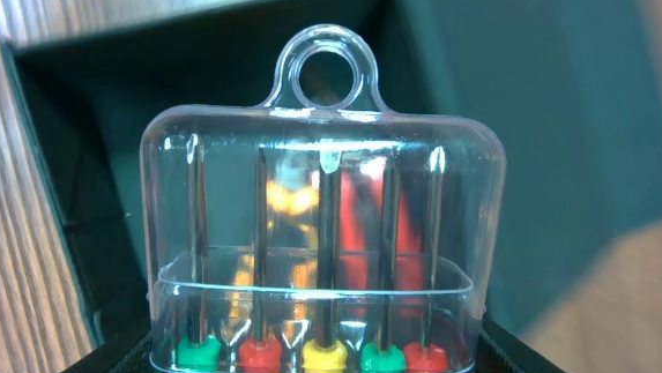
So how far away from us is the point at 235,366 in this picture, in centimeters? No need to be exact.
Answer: Close to 7cm.
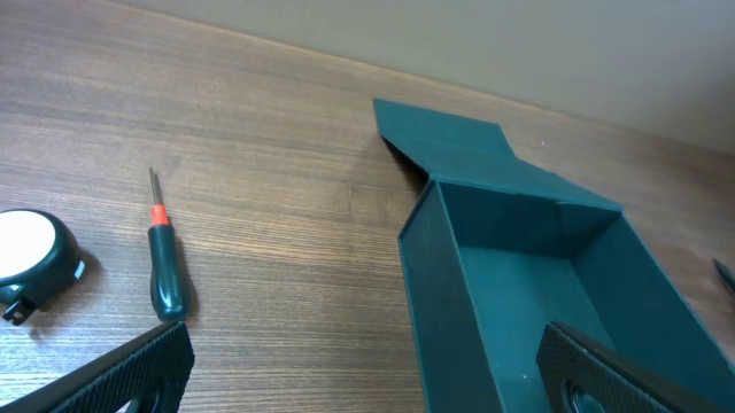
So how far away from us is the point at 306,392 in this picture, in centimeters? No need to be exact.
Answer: Close to 24cm.
